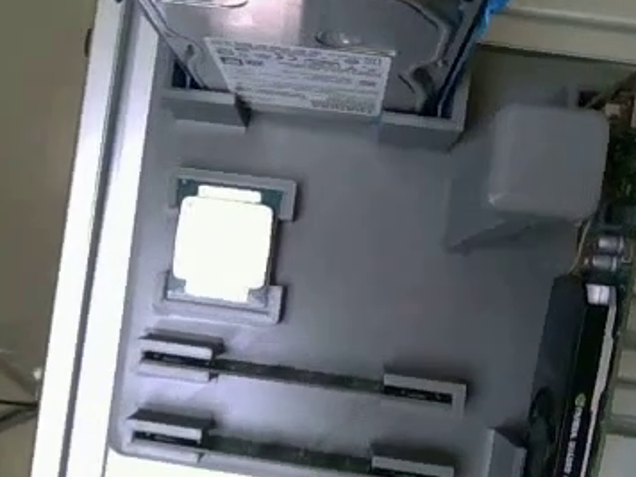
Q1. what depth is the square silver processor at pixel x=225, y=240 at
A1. 31.3 centimetres

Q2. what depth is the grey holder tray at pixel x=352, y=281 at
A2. 32.2 centimetres

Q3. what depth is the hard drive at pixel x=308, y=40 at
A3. 22.8 centimetres

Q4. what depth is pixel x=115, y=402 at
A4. 32.5 centimetres

